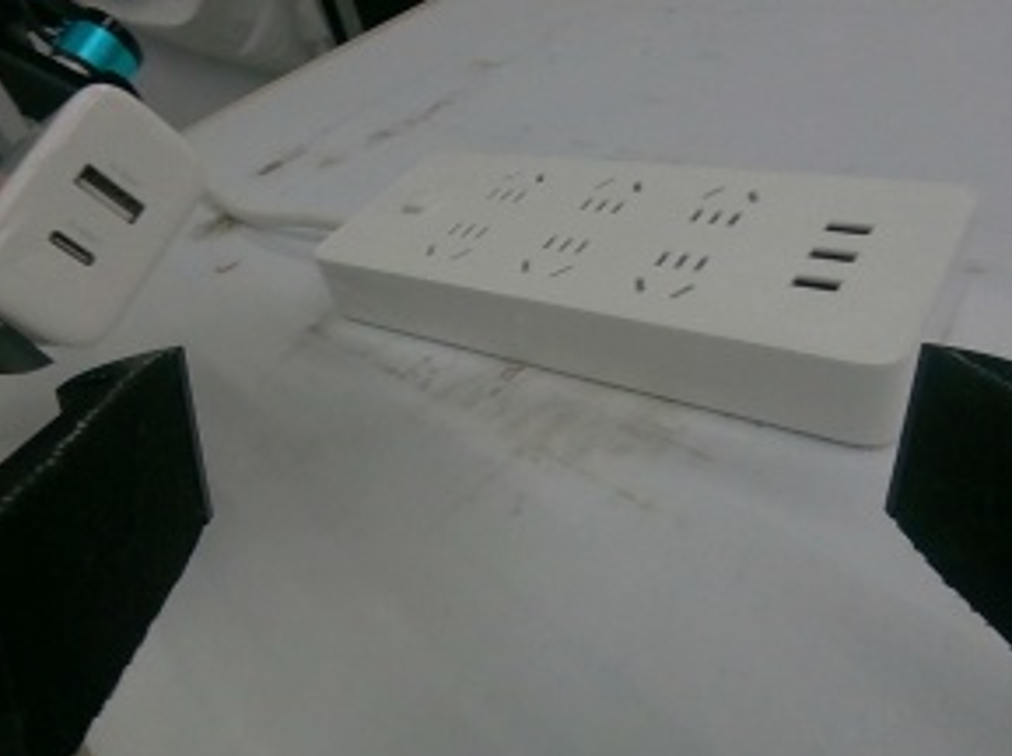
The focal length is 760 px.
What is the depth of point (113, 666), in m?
0.074
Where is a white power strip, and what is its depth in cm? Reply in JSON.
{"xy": [737, 292], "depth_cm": 21.5}
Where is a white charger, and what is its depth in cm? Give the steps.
Location: (50, 246)
Edge pixels: (2, 317), (149, 112)
Span in the image = √((149 - 2)² + (317 - 112)²) = 252 px
Physical span ≈ 4.7 cm
Distance from the camera = focal length · physical span / span in the image = 760 · 4.7 / 252 = 14.2 cm
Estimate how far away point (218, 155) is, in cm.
50.6
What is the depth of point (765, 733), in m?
0.157
